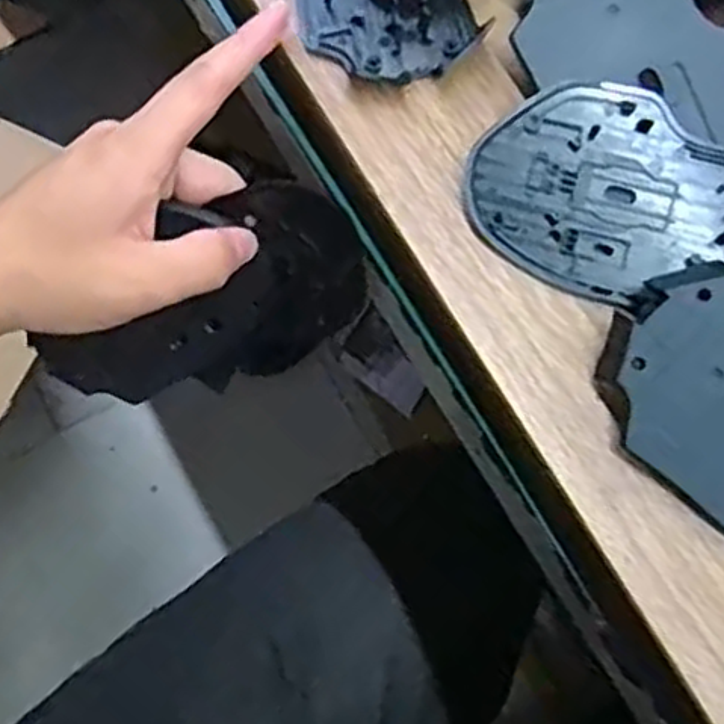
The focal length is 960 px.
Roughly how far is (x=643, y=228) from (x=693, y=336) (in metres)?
0.048

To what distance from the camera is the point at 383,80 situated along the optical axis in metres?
0.365

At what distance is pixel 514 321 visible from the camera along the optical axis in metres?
0.341

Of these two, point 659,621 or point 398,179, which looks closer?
point 659,621

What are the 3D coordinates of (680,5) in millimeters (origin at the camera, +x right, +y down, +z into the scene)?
(116, -130, 349)

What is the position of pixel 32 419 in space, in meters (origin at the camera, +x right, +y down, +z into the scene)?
(-0.377, 0.064, 1.083)

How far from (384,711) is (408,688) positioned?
0.070 ft

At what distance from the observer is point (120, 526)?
110.5 centimetres

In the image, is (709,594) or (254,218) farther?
(254,218)

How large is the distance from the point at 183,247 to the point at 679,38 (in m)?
0.197

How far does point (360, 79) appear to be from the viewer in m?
0.366

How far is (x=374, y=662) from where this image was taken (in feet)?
1.772

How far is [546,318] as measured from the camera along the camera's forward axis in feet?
1.122

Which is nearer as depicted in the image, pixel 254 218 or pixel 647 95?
pixel 647 95

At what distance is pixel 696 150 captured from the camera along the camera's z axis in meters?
0.344

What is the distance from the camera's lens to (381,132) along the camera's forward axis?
1.189ft

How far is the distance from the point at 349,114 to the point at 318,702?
31.7cm

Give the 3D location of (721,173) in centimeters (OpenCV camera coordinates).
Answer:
(12.7, -6.8, 34.3)

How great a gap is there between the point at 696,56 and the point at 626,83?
0.026 meters

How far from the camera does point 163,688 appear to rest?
0.516 meters

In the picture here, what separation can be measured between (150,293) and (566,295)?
5.99 inches
